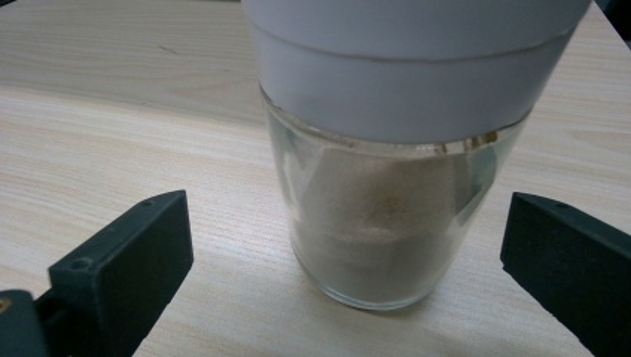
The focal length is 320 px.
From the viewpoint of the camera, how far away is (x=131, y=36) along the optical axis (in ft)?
1.10

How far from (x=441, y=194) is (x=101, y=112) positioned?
260 millimetres

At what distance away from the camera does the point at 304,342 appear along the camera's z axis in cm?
13.3

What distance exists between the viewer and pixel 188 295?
148 mm

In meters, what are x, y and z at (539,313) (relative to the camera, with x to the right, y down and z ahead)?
(0.096, 0.058, 0.137)

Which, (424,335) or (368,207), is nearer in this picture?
(368,207)

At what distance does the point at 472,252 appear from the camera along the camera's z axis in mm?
157

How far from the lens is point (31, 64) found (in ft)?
0.99

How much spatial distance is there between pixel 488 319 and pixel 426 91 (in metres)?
0.12

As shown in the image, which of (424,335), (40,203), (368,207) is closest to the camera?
(368,207)

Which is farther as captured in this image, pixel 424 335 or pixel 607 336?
pixel 424 335

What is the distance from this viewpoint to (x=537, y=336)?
5.15 inches

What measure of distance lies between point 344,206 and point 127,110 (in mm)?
223

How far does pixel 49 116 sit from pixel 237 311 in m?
0.23

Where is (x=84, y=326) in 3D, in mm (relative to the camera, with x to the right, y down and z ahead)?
(-42, 27, 58)

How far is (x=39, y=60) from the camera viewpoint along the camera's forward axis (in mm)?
306

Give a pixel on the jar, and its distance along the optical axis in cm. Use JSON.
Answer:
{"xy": [387, 216], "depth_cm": 9.2}

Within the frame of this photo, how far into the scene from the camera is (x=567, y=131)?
0.21 m
